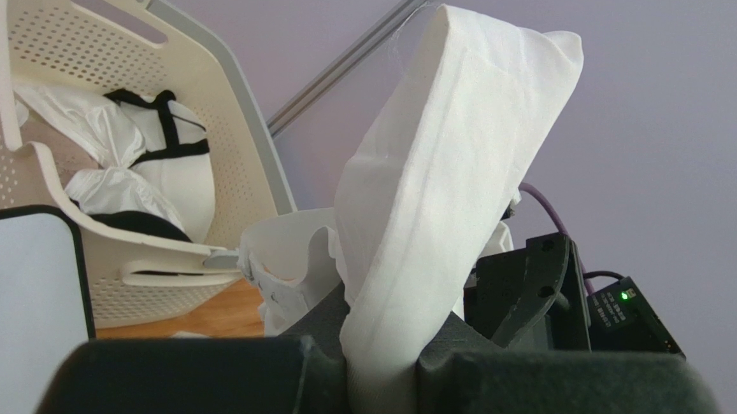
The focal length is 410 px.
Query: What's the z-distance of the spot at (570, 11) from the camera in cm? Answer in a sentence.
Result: It's roughly 66.8 centimetres from the lens.
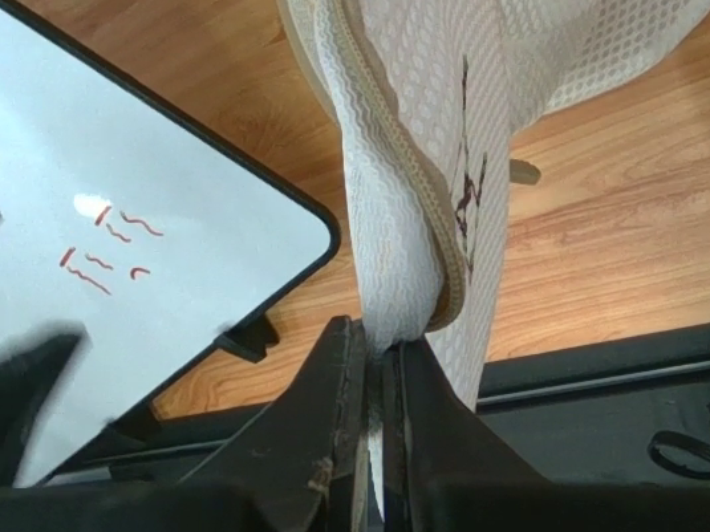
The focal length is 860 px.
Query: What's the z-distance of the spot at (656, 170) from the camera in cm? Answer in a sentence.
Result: It's roughly 37.3 centimetres from the lens.
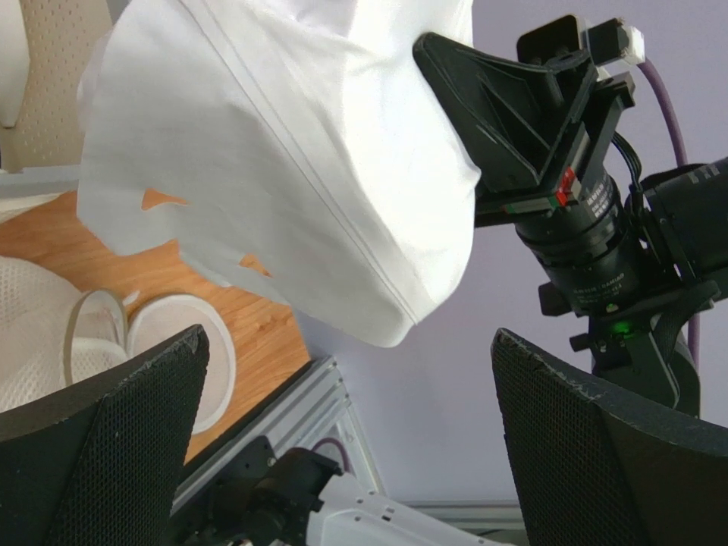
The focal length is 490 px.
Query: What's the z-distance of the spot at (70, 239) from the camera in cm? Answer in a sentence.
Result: It's roughly 47.6 centimetres from the lens.
